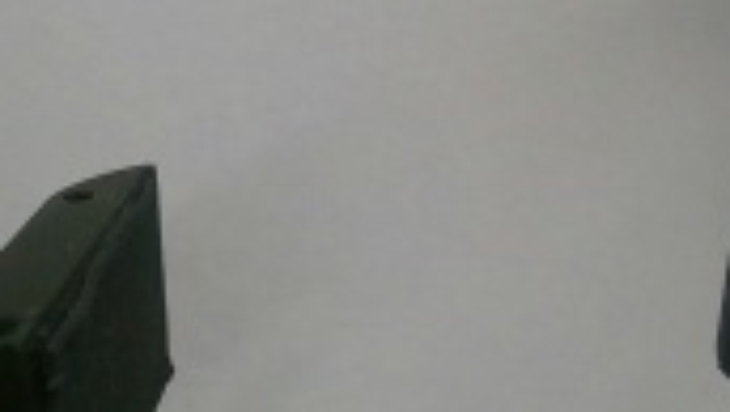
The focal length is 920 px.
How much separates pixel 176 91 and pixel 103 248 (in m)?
0.12

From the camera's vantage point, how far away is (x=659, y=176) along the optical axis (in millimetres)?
243

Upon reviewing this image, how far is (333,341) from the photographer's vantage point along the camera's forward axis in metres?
0.18

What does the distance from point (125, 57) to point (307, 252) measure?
0.06 metres

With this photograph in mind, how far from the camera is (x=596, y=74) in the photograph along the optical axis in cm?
25.3

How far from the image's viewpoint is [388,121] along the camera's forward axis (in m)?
0.21

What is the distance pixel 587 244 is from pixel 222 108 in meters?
0.09

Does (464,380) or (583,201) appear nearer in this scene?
(464,380)

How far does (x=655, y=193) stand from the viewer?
23.8 cm

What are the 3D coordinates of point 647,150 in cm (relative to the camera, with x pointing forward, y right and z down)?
(24.5, 7.5, -1.5)

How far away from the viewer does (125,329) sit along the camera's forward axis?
0.288 ft

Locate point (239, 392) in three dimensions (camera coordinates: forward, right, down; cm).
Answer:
(16.8, -2.3, 3.4)

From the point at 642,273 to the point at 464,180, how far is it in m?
0.05

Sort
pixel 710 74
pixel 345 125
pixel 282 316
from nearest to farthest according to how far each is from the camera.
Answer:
pixel 282 316
pixel 345 125
pixel 710 74

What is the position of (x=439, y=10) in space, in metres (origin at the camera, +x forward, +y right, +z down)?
(0.240, 0.019, -0.050)

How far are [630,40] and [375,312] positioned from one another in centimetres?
12.8

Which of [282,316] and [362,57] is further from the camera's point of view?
[362,57]

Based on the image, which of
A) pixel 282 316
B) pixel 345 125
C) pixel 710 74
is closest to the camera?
pixel 282 316

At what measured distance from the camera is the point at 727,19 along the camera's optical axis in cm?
29.1

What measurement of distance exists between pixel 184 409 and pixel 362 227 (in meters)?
0.06

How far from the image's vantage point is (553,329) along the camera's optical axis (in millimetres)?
204

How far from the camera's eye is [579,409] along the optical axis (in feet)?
0.64

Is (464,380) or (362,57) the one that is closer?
(464,380)
